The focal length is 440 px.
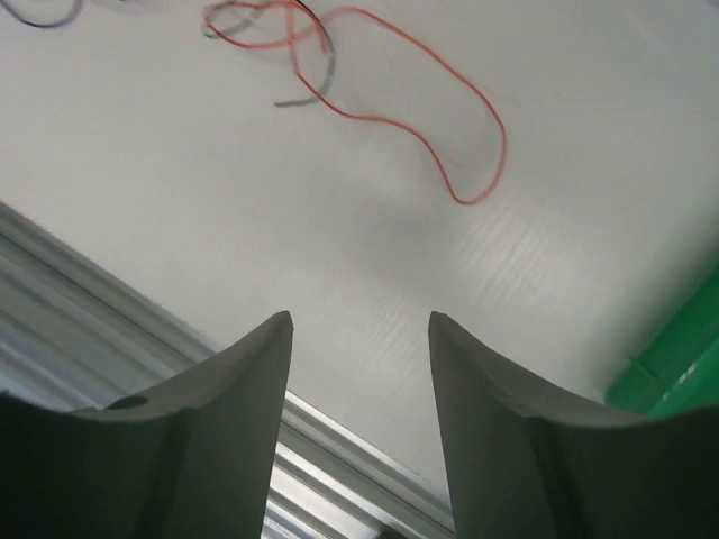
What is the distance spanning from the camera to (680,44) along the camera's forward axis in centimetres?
24.8

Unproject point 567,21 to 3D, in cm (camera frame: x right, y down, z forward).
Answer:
(11.8, -14.3, 25.3)

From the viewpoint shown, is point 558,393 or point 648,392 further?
point 648,392

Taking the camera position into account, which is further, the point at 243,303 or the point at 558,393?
the point at 243,303

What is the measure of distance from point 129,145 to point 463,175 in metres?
0.231

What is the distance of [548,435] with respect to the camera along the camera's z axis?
0.056 meters

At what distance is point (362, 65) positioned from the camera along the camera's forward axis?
10.78 inches

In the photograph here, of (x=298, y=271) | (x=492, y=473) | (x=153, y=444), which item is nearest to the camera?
(x=153, y=444)

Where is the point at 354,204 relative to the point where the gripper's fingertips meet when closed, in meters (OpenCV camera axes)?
(-0.005, -0.061, 0.143)

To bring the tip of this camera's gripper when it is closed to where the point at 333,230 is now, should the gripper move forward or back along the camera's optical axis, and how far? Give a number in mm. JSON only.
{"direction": "forward", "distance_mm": 149}

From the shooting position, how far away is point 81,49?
29.7 cm

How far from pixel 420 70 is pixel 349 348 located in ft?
0.628

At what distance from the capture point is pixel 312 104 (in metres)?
0.283

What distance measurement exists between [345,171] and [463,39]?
10.6 cm

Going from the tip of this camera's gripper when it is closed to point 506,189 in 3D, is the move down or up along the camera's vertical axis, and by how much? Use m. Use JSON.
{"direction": "up", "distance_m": 0.068}

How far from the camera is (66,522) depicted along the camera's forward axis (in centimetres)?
4.3

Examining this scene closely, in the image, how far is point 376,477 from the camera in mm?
335

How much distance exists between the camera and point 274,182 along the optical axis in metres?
0.296

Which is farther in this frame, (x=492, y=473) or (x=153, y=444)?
(x=492, y=473)

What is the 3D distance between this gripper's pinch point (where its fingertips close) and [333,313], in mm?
164

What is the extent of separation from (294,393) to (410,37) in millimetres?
257

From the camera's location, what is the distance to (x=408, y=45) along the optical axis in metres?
0.268

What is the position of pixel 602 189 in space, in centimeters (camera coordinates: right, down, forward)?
(14.7, -4.9, 26.9)

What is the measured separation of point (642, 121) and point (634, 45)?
0.140 ft

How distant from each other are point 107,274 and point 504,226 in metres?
0.291

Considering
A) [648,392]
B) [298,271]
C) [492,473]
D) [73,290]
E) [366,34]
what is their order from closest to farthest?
[492,473] < [648,392] < [366,34] < [298,271] < [73,290]

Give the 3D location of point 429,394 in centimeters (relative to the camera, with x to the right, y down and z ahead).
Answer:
(4.8, 9.1, 31.8)
